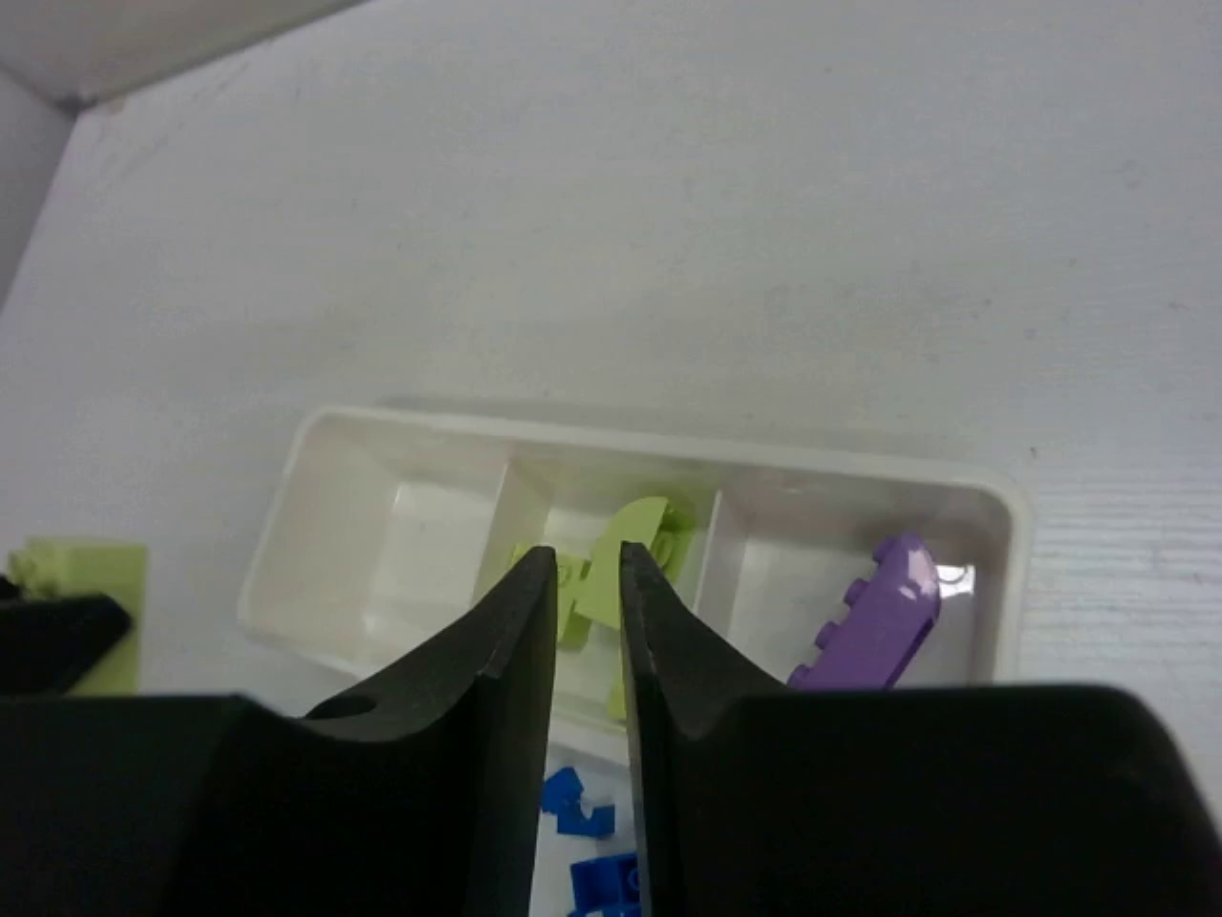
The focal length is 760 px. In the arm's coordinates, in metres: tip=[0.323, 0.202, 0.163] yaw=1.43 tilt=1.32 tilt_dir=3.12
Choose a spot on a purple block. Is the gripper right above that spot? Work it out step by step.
Purple block: at (871, 644)
Where the gripper would land: (771, 664)
Gap right in the image ~ 0.039 m
Gap up in the image ~ -0.003 m
Image right, in the arm's axes = (cos(yaw), sin(yaw)) = (cos(1.43), sin(1.43)) = (0.140, 0.990)
Image up, in the arm's axes = (-sin(yaw), cos(yaw)) = (-0.990, 0.140)
Move = gap right * image right + gap up * image up = 0.039 * (0.140, 0.990) + (-0.003) * (-0.990, 0.140) = (0.008, 0.038) m
Target = tip + move = (0.323, 0.202) + (0.008, 0.038) = (0.331, 0.240) m
Distance to move = sqrt(0.008**2 + 0.038**2) = 0.039 m
Lined up (within 0.02 m)? 0.039 >= 0.02, so no
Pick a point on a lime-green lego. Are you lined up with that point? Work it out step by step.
Lime-green lego: at (52, 568)
Where the gripper would land: (771, 664)
Gap right in the image ~ -0.145 m
Gap up in the image ~ 0.012 m
Image right, in the arm's axes = (cos(yaw), sin(yaw)) = (cos(1.43), sin(1.43)) = (0.140, 0.990)
Image up, in the arm's axes = (-sin(yaw), cos(yaw)) = (-0.990, 0.140)
Move = gap right * image right + gap up * image up = -0.145 * (0.140, 0.990) + 0.012 * (-0.990, 0.140) = (-0.032, -0.142) m
Target = tip + move = (0.323, 0.202) + (-0.032, -0.142) = (0.291, 0.060) m
Distance to move = sqrt((-0.032)**2 + (-0.142)**2) = 0.146 m
Lined up (within 0.02 m)? 0.146 >= 0.02, so no
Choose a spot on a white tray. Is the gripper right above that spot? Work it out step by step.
White tray: at (401, 514)
Where the gripper would land: (771, 664)
Gap right in the image ~ -0.167 m
Gap up in the image ~ 0.079 m
Image right, in the arm's axes = (cos(yaw), sin(yaw)) = (cos(1.43), sin(1.43)) = (0.140, 0.990)
Image up, in the arm's axes = (-sin(yaw), cos(yaw)) = (-0.990, 0.140)
Move = gap right * image right + gap up * image up = -0.167 * (0.140, 0.990) + 0.079 * (-0.990, 0.140) = (-0.102, -0.154) m
Target = tip + move = (0.323, 0.202) + (-0.102, -0.154) = (0.221, 0.048) m
Distance to move = sqrt((-0.102)**2 + (-0.154)**2) = 0.185 m
Lined up (within 0.02 m)? 0.185 >= 0.02, so no
